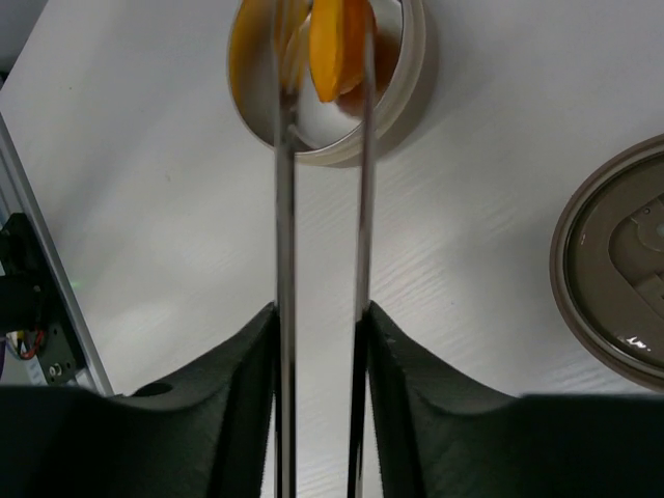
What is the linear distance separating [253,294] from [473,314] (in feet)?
0.52

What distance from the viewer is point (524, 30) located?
20.4cm

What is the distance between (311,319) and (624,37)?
9.02 inches

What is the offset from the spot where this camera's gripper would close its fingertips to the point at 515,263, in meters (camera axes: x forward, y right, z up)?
(0.067, 0.101, 0.015)

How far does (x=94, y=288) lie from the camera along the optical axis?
0.41 m

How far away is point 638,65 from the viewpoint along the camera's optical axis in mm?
183

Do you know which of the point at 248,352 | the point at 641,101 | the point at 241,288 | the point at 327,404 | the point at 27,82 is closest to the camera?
the point at 248,352

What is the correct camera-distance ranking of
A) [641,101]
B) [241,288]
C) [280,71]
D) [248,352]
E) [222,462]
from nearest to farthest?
1. [222,462]
2. [248,352]
3. [641,101]
4. [280,71]
5. [241,288]

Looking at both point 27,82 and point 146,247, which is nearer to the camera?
point 146,247

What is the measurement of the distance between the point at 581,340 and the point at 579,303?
1.8cm

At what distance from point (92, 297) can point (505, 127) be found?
40.6cm

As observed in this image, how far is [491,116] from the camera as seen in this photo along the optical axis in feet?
0.71

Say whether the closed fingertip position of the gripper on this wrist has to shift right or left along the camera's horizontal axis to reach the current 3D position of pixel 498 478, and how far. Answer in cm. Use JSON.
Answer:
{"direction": "right", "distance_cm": 2.2}

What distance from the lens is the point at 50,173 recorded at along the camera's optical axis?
17.00 inches

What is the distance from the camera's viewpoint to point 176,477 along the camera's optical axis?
0.177 feet

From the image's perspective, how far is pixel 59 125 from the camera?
1.364ft

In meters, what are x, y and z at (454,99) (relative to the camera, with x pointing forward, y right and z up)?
(0.224, 0.068, 0.085)

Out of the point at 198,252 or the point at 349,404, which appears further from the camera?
the point at 198,252

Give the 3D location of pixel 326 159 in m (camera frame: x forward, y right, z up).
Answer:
(0.220, -0.003, 0.050)

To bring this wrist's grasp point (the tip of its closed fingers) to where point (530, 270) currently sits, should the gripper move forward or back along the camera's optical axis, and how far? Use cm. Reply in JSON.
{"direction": "forward", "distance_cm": 6.3}

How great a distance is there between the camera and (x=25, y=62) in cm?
44.0

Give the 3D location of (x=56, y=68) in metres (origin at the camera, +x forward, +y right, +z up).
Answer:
(0.411, -0.282, 0.188)

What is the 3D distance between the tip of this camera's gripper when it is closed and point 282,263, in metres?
0.14

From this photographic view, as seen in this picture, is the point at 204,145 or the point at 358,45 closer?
the point at 358,45

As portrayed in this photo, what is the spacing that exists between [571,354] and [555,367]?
0.01m

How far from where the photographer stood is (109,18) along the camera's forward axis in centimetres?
36.2

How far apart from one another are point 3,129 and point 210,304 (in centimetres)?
37.7
